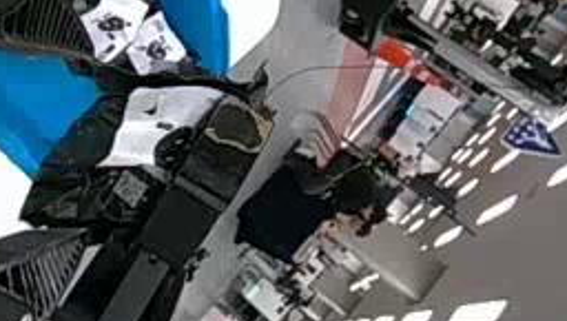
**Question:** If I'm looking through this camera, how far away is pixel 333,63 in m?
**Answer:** 4.14m

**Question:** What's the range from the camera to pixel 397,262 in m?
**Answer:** 7.26m

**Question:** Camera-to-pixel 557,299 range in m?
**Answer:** 4.18m

